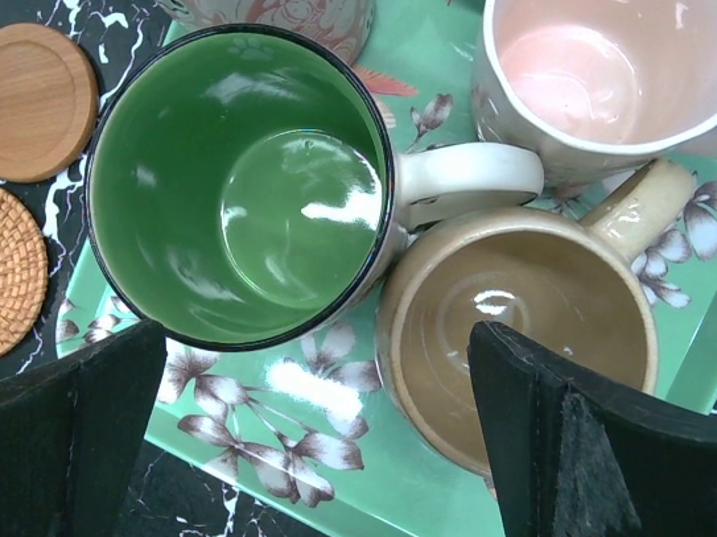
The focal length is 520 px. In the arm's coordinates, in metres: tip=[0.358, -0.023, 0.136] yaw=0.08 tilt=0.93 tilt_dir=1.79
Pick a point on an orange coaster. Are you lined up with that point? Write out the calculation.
Orange coaster: pixel (24, 102)
Spot straight below the gripper: (320, 328)
Offset right in the image ≈ -0.194 m
Offset up in the image ≈ 0.118 m
Image right, in the arm's axes = (cos(yaw), sin(yaw)) = (cos(0.08), sin(0.08)) = (0.997, 0.080)
Image up, in the arm's axes = (-sin(yaw), cos(yaw)) = (-0.080, 0.997)
Move = offset right × image right + offset up × image up = -0.194 × (0.997, 0.080) + 0.118 × (-0.080, 0.997) = (-0.203, 0.102) m
Goal = tip + move = (0.358, -0.023) + (-0.203, 0.102) = (0.155, 0.079) m
Distance to move = √((-0.203)² + 0.102²) = 0.227 m
Lined up (within 0.02 m)? 0.227 ≥ 0.02, so no
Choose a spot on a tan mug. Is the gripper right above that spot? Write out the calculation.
Tan mug: pixel (549, 276)
Spot straight below the gripper: (320, 328)
Offset right in the image ≈ 0.081 m
Offset up in the image ≈ 0.017 m
Image right, in the arm's axes = (cos(yaw), sin(yaw)) = (cos(0.08), sin(0.08)) = (0.997, 0.080)
Image up, in the arm's axes = (-sin(yaw), cos(yaw)) = (-0.080, 0.997)
Move = offset right × image right + offset up × image up = 0.081 × (0.997, 0.080) + 0.017 × (-0.080, 0.997) = (0.079, 0.023) m
Goal = tip + move = (0.358, -0.023) + (0.079, 0.023) = (0.437, 0.000) m
Distance to move = √(0.079² + 0.023²) = 0.082 m
Lined up (within 0.02 m)? 0.082 ≥ 0.02, so no
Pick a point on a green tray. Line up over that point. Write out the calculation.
Green tray: pixel (371, 484)
Spot straight below the gripper: (320, 328)
Offset right in the image ≈ 0.003 m
Offset up in the image ≈ -0.089 m
Image right, in the arm's axes = (cos(yaw), sin(yaw)) = (cos(0.08), sin(0.08)) = (0.997, 0.080)
Image up, in the arm's axes = (-sin(yaw), cos(yaw)) = (-0.080, 0.997)
Move = offset right × image right + offset up × image up = 0.003 × (0.997, 0.080) + (-0.089) × (-0.080, 0.997) = (0.010, -0.088) m
Goal = tip + move = (0.358, -0.023) + (0.010, -0.088) = (0.368, -0.111) m
Distance to move = √(0.010² + (-0.088)²) = 0.089 m
Lined up to begin with (within 0.02 m)? 0.089 ≥ 0.02, so no
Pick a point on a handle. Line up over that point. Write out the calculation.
Handle: pixel (647, 203)
Spot straight below the gripper: (320, 328)
Offset right in the image ≈ 0.105 m
Offset up in the image ≈ 0.040 m
Image right, in the arm's axes = (cos(yaw), sin(yaw)) = (cos(0.08), sin(0.08)) = (0.997, 0.080)
Image up, in the arm's axes = (-sin(yaw), cos(yaw)) = (-0.080, 0.997)
Move = offset right × image right + offset up × image up = 0.105 × (0.997, 0.080) + 0.040 × (-0.080, 0.997) = (0.101, 0.048) m
Goal = tip + move = (0.358, -0.023) + (0.101, 0.048) = (0.459, 0.025) m
Distance to move = √(0.101² + 0.048²) = 0.112 m
Lined up to begin with (within 0.02 m)? 0.112 ≥ 0.02, so no
